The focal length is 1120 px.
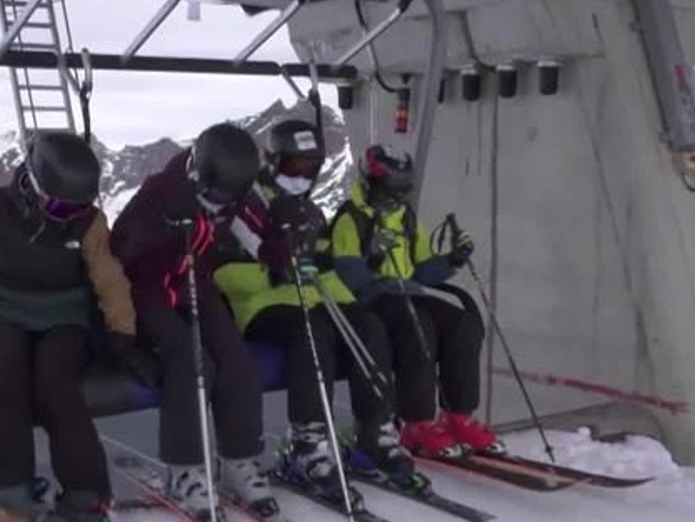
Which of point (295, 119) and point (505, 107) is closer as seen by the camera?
point (295, 119)

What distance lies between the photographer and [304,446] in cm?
413

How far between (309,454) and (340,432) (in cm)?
57

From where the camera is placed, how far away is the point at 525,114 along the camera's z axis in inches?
212

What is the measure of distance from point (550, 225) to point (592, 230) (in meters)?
0.27

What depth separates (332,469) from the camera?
13.4 feet

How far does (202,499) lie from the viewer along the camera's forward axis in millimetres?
3738

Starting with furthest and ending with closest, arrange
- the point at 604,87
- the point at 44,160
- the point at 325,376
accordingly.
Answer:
the point at 604,87 > the point at 325,376 > the point at 44,160

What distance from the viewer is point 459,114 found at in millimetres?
5825

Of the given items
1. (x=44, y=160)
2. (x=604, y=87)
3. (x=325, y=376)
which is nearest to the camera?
(x=44, y=160)

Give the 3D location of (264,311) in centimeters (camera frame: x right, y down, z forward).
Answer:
(-31, 19, 419)

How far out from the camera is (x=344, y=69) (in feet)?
14.8

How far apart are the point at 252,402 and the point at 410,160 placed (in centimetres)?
128

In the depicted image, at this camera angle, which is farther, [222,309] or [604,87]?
[604,87]

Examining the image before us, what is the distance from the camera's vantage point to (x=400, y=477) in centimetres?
420

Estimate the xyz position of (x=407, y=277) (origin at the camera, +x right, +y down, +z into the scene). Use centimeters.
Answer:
(25, 7, 455)

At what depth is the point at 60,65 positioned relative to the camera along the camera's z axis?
357 centimetres

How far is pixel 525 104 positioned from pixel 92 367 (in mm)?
2634

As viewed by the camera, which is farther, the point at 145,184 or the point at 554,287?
the point at 554,287

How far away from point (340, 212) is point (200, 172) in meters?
0.87

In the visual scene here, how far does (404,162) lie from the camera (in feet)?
14.7

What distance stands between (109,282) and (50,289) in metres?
0.18

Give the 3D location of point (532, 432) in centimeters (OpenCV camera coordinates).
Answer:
(84, 78, 501)
